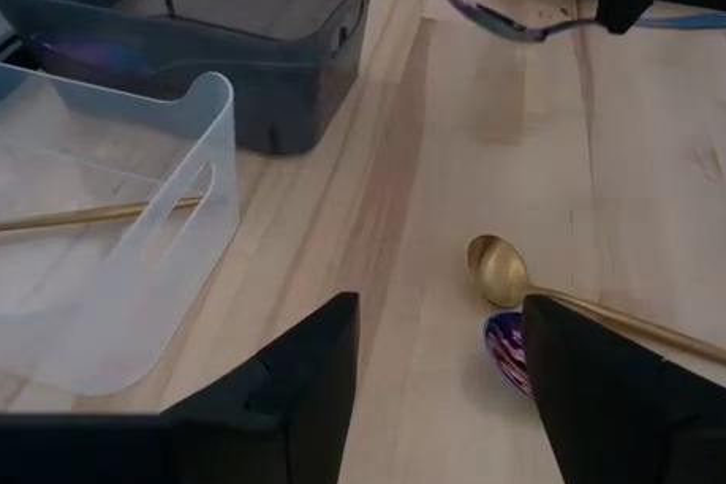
[request] A robot must accept the correct claim about distance to the camera. Which does it accept: the iridescent spoon at (492, 21) is nearer or the gold spoon at (497, 263) is nearer?
1: the iridescent spoon is nearer 2: the gold spoon is nearer
[reply] 2
[request] In top-left-origin pixel coordinates, is the y of the iridescent spoon at (492, 21) minus the y of the gold spoon at (497, 263) negative or positive?
1: negative 2: positive
[reply] 1
[request] Would `dist(the gold spoon at (497, 263)) > dist(the iridescent spoon at (492, 21))` evaluate to true, with dist measured from the camera?
1: no 2: yes
[reply] 1
[request] If you ran np.fliplr on the photo, which side would the iridescent spoon at (492, 21) appear on, right or left?
1: right 2: left
[reply] 2
